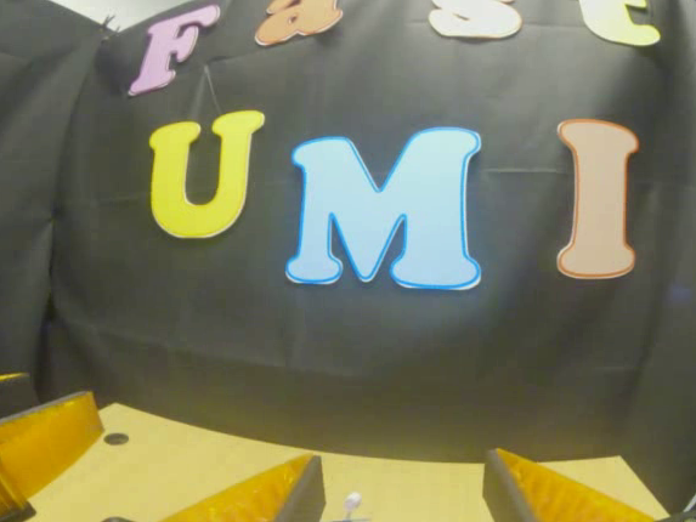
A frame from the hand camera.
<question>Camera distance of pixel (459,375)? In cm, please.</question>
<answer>Estimated at 63.6 cm.</answer>
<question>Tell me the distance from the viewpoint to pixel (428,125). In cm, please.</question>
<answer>Pixel (428,125) sits about 68.5 cm away.</answer>
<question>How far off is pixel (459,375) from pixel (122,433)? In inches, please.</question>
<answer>It's about 28.8 in.</answer>
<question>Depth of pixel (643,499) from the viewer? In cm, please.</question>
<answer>Around 37.5 cm.</answer>
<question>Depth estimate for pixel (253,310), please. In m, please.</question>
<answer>0.782 m.</answer>
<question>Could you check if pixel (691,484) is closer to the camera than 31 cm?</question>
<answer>No</answer>
